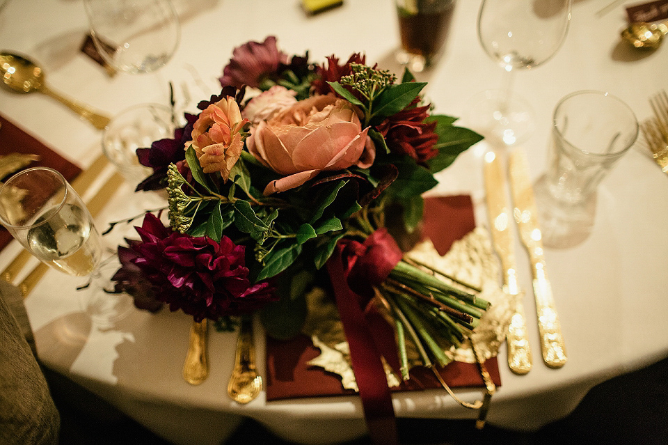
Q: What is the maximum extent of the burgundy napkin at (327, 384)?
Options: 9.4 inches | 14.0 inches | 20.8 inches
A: 9.4 inches
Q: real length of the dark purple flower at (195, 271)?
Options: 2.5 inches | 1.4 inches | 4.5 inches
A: 4.5 inches
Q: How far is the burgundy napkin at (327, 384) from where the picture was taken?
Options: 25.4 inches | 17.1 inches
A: 17.1 inches
